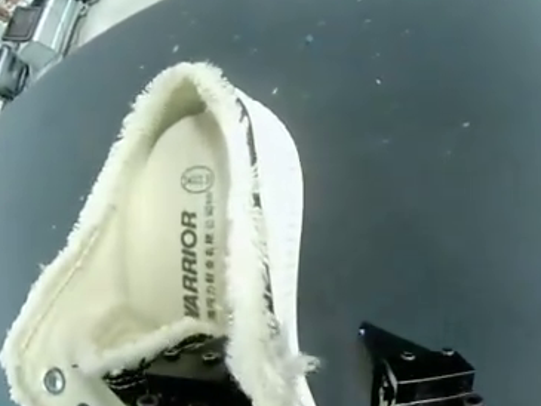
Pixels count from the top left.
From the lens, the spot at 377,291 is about 13 centimetres away.
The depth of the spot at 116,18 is 133 centimetres.
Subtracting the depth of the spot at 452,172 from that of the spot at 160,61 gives 6 centimetres.
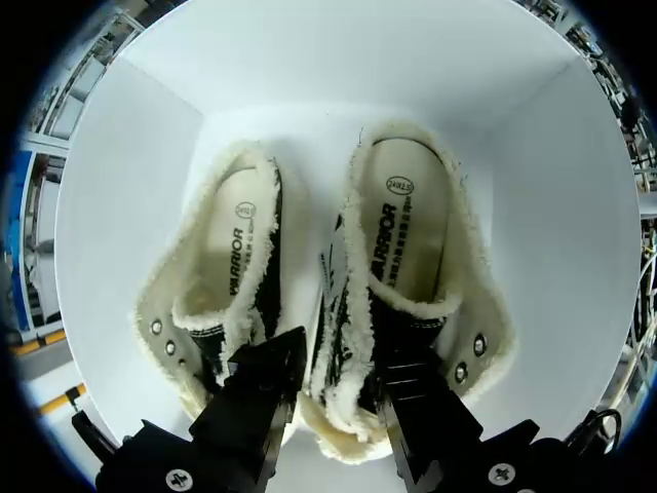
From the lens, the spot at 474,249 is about 9 centimetres away.
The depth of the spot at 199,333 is 9 centimetres.
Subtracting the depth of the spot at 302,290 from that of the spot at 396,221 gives -4 centimetres.
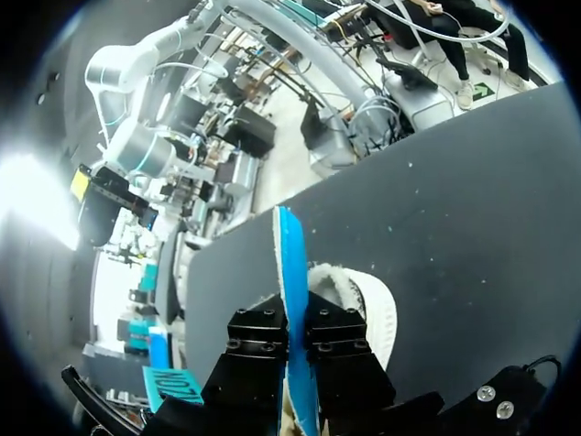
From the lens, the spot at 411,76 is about 56 centimetres away.
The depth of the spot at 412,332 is 11 centimetres.
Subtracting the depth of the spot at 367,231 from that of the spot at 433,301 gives -7 centimetres.
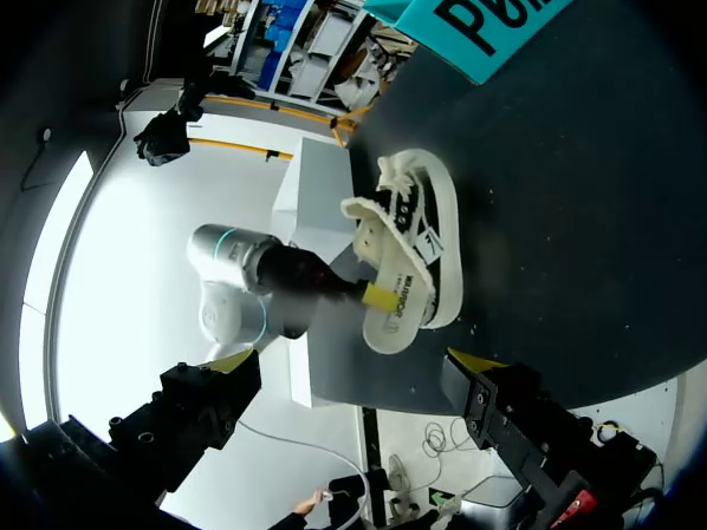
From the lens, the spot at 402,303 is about 27 centimetres away.
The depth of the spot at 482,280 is 26 centimetres.
